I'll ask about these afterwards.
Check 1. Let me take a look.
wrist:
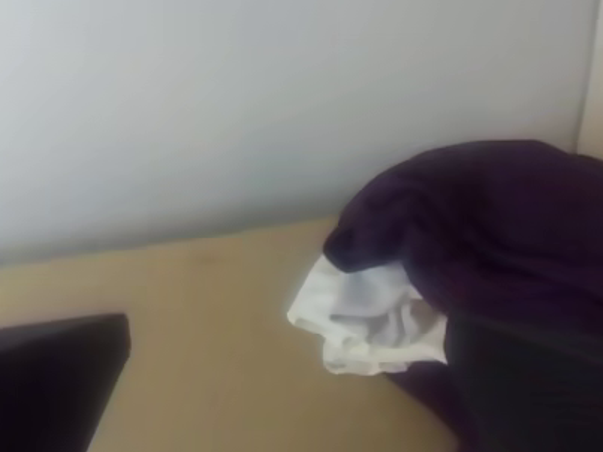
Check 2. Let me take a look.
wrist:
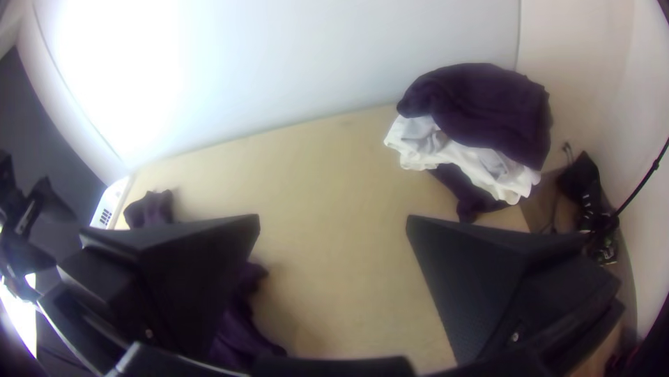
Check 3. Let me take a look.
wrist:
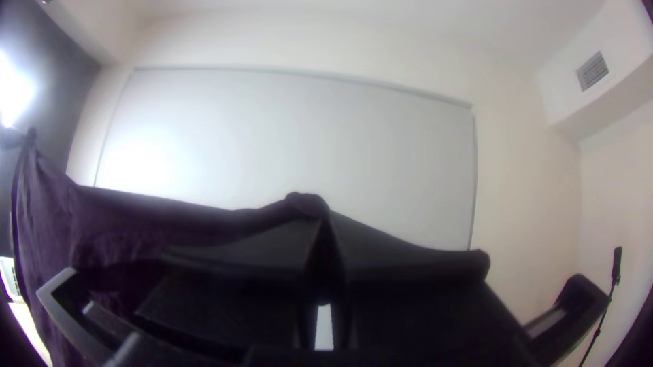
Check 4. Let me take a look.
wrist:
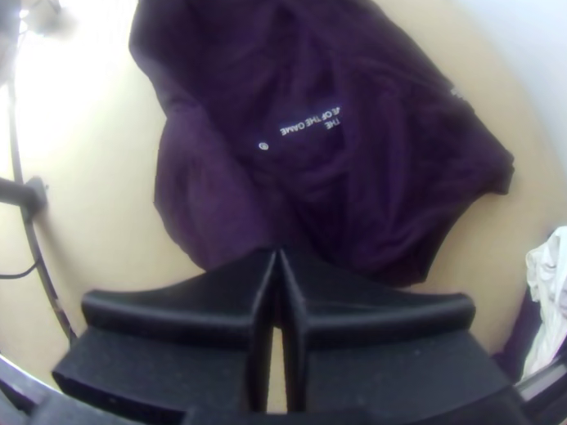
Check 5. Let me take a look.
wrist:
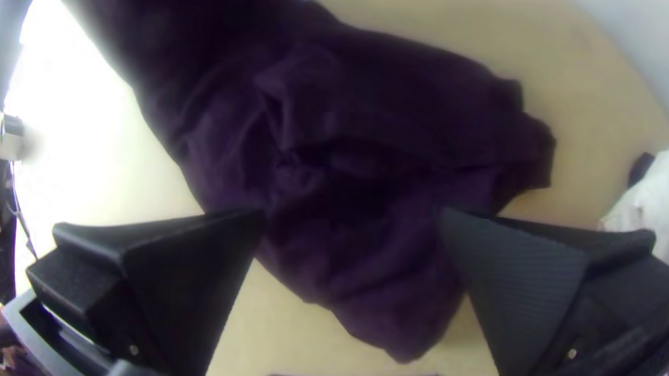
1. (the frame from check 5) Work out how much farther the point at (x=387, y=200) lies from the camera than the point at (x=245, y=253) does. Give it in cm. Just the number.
7.6
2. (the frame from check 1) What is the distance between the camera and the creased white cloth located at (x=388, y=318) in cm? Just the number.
34.6
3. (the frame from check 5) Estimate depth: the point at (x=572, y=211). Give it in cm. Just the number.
18.9
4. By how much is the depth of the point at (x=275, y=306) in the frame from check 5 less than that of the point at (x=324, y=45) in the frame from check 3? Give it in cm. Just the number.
69.6
